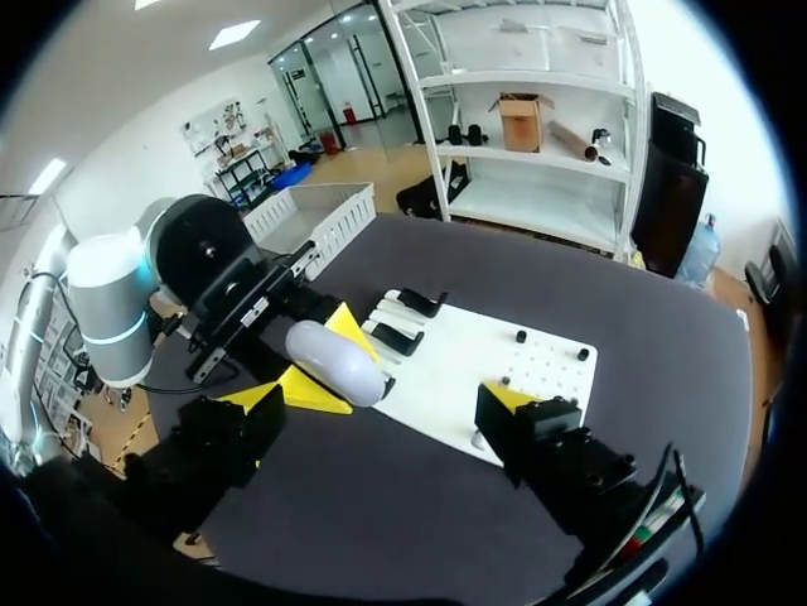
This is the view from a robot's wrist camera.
Prompt: Compute the real length of the earbud case at (334, 361).
Response: 0.055 m

